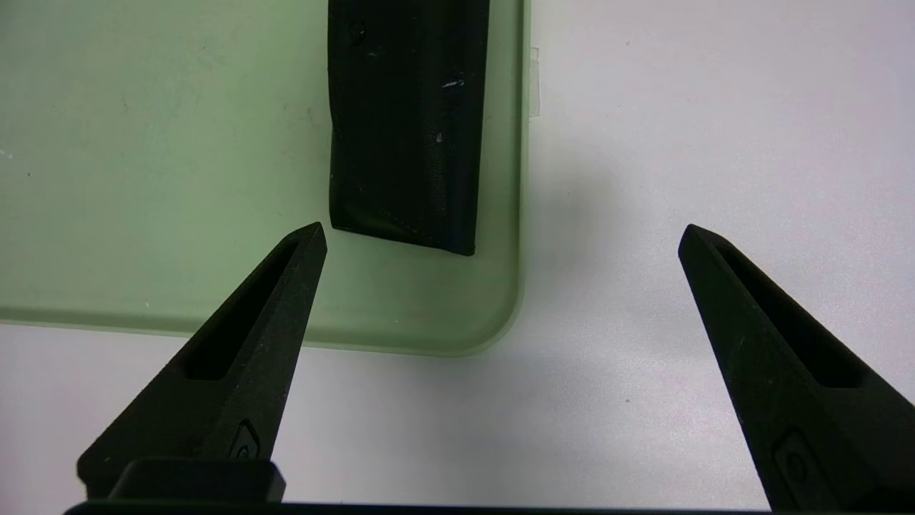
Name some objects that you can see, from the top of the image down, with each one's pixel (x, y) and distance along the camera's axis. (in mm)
- black plastic pouch: [407, 78], 179 mm
- green tray: [153, 154], 251 mm

